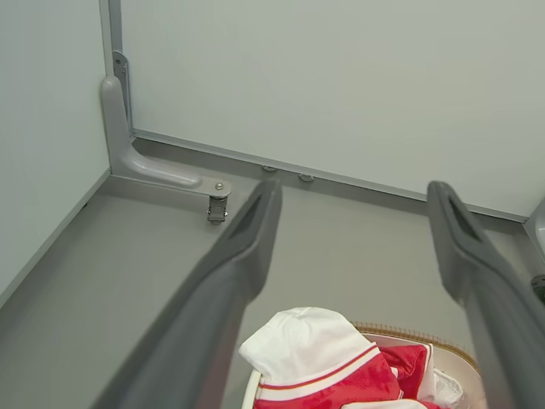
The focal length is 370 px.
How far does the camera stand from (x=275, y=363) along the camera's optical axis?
0.401 m

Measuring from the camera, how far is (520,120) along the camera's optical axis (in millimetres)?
640

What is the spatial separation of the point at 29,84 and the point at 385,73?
52.5 centimetres

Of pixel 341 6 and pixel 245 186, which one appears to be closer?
pixel 341 6

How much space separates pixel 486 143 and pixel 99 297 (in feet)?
2.484

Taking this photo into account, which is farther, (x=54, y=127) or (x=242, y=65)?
(x=242, y=65)

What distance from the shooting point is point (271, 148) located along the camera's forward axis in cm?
77.6

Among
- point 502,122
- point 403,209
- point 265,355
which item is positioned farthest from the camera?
point 403,209

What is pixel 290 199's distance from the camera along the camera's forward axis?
0.824 m

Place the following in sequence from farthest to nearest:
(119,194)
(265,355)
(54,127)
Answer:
(119,194) → (54,127) → (265,355)

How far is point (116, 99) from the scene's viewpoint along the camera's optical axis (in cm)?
60.6

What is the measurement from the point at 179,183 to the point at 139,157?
0.082 metres

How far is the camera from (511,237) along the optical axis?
830 mm

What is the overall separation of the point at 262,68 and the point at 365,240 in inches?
16.14

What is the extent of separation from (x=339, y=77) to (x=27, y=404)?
651mm

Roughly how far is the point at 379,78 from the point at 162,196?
0.489 meters

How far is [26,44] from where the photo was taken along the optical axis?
16.49 inches

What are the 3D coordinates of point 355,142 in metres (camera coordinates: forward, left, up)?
(0.732, -0.173, 0.130)

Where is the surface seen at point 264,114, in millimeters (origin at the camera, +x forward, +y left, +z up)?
(726, 15, 180)

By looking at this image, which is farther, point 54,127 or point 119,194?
point 119,194

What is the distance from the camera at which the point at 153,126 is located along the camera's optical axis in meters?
0.783

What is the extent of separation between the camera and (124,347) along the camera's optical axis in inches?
22.23

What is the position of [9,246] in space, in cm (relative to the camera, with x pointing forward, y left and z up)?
(49.3, 31.2, -4.8)
